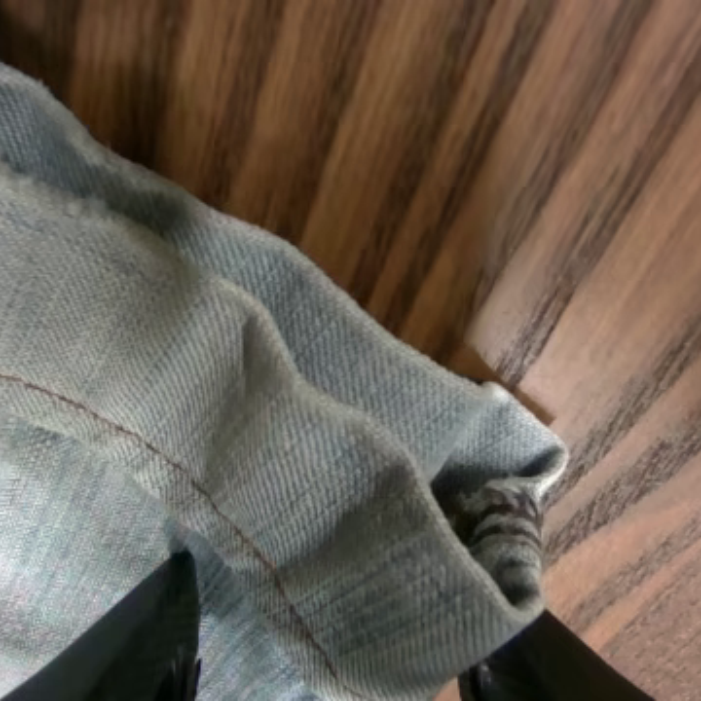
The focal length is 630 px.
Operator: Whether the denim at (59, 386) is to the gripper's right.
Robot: no
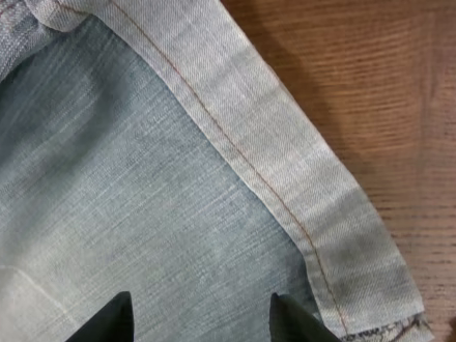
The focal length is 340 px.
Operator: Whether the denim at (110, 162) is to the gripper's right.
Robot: no
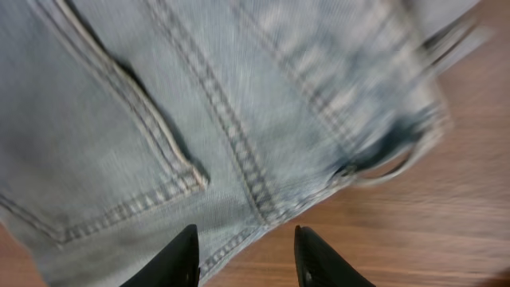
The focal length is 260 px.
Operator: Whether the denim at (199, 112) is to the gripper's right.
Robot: no
